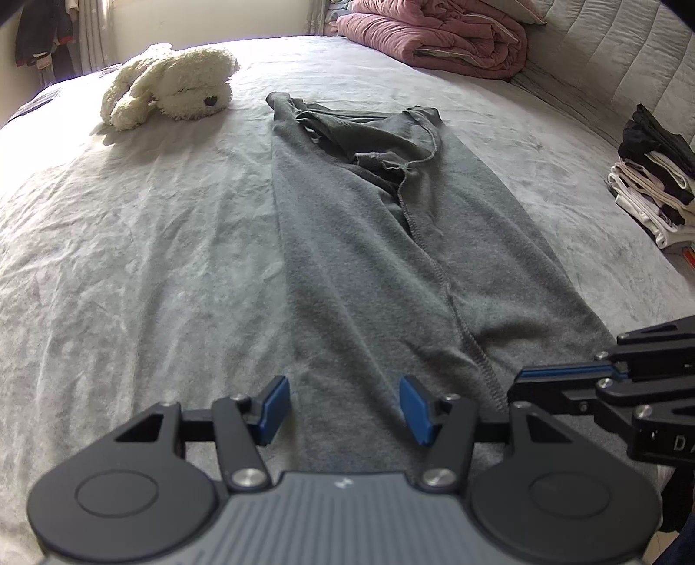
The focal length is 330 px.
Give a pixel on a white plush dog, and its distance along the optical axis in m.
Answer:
(173, 82), 0.333 m

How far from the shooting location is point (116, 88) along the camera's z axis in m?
0.364

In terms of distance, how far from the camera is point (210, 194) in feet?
0.858

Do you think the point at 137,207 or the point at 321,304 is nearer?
the point at 321,304

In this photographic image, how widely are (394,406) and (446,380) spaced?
1.39 inches

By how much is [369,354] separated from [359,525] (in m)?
0.129

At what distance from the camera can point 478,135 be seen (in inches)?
17.07

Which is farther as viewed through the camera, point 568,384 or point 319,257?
point 319,257

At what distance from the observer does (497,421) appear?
9.0 cm

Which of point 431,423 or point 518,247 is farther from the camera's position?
point 518,247

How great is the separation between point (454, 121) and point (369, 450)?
51.9cm

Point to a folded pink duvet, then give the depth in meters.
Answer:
[434, 34], 0.701 meters

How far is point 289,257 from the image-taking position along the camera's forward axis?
0.701ft

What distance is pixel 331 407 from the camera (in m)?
0.155

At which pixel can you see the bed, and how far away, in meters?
[130,239], 0.220 meters

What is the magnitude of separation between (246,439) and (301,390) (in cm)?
9.1

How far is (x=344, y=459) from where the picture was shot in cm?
14.0

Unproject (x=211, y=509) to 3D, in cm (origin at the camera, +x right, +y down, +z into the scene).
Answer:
(-2.3, 3.6, 4.6)

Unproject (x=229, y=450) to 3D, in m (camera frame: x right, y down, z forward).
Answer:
(-0.027, 0.034, 0.068)

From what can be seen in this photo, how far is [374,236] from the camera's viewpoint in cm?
23.1
